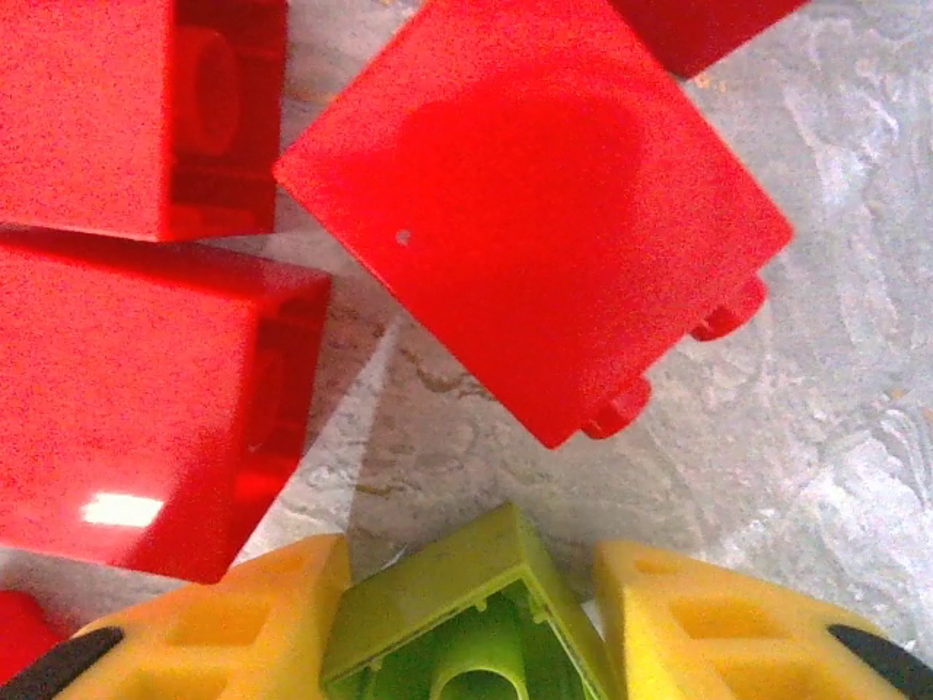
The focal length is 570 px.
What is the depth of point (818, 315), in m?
0.086
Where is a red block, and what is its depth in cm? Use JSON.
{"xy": [156, 363], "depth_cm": 5.4}
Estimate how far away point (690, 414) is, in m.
0.089
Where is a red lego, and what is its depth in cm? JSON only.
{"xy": [516, 168], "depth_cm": 5.1}
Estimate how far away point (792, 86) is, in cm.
7.9
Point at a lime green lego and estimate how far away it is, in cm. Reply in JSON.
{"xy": [484, 642], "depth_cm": 7.9}
